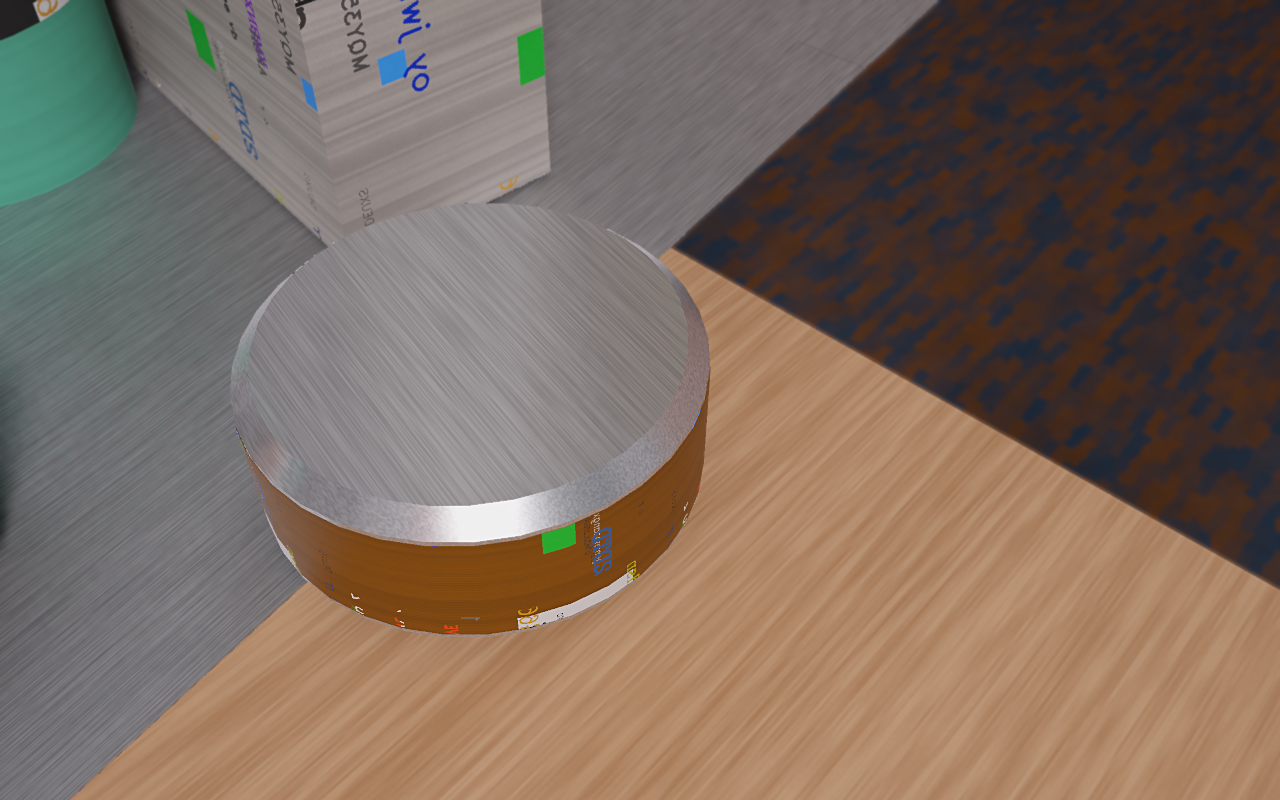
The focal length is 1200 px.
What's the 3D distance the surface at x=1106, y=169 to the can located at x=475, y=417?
1.740 metres
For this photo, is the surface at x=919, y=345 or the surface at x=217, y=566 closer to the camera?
the surface at x=217, y=566
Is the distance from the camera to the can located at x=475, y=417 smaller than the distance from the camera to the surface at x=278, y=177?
yes
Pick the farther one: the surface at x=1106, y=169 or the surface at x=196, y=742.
the surface at x=1106, y=169
